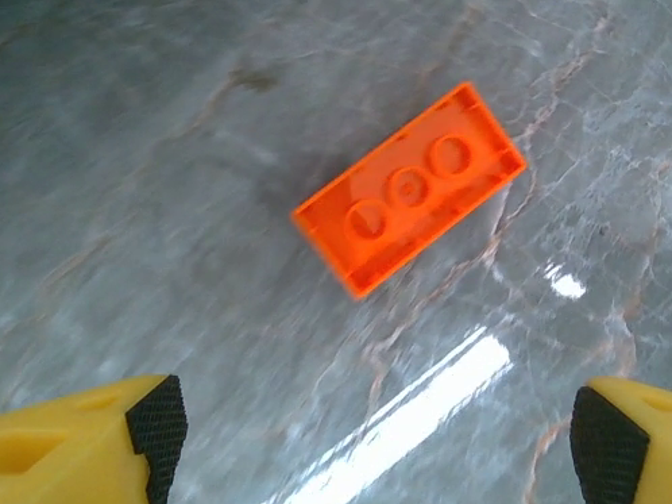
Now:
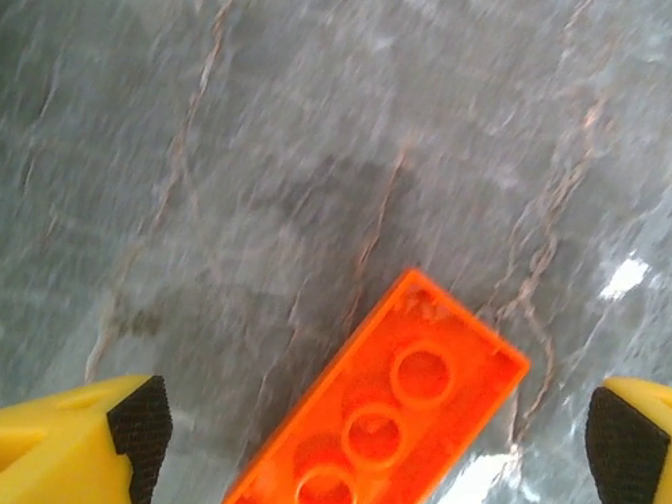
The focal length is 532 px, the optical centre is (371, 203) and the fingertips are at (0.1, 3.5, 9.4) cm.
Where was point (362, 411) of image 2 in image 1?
[406, 168]
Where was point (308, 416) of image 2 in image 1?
[368, 163]
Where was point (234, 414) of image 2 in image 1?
[306, 164]
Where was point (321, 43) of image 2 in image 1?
out of view
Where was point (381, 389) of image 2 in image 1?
[422, 157]
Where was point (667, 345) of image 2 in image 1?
[611, 195]
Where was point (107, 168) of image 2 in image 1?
out of view
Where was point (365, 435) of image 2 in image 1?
[403, 186]
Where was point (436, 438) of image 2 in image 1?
[450, 201]
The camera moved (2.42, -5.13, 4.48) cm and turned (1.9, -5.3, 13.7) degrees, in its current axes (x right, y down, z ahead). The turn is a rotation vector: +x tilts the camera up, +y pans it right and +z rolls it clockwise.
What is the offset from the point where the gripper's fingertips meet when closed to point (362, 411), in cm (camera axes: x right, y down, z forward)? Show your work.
In image 1: (406, 168)
Lens distortion: small
With the camera's turn undone = (406, 168) rotated by (-1.9, 5.3, -13.7) degrees = (448, 172)
Disparity in y = 172 − 411 = -239 px
Pixels from centre = 172 − 203 = -31 px
Depth = (focal length × move down − pixels from centre × move ahead) / disparity = (532 × (-5.13) − (-31) × 4.48) / (-239) = (-2729.16 − (-138.88)) / (-239) = -2590.28 / (-239) = 10.8 cm
Right of the camera = (x − centre x) × depth / focal length = (362 − 371) × 10.8 / 532 = -0.2 cm
Down from the camera = (y − centre y) × depth / focal length = (411 − 203) × 10.8 / 532 = 4.2 cm
From the fingertips = (right, down, depth) − fingertips = (-0.2, 4.2, 10.8) − (0.1, 3.5, 9.4) = (-0.3, 0.7, 1.4) cm
If I closed now, would that point be between the fingertips? maybe
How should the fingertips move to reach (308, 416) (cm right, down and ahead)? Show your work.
In image 1: (368, 163)
Lens distortion: small
With the camera's turn undone = (368, 163) rotated by (-1.9, 5.3, -13.7) degrees = (410, 176)
Disparity in y = 176 − 416 = -240 px
Pixels from centre = 176 − 203 = -27 px
Depth = (focal length × move down − pixels from centre × move ahead) / disparity = (532 × (-5.13) − (-27) × 4.48) / (-240) = (-2729.16 − (-120.96)) / (-240) = -2608.2 / (-240) = 10.9 cm
Right of the camera = (x − centre x) × depth / focal length = (308 − 371) × 10.9 / 532 = -1.3 cm
Down from the camera = (y − centre y) × depth / focal length = (416 − 203) × 10.9 / 532 = 4.4 cm
From the fingertips = (right, down, depth) − fingertips = (-1.3, 4.4, 10.9) − (0.1, 3.5, 9.4) = (-1.4, 0.9, 1.5) cm
If I closed now, would that point be between the fingertips? maybe
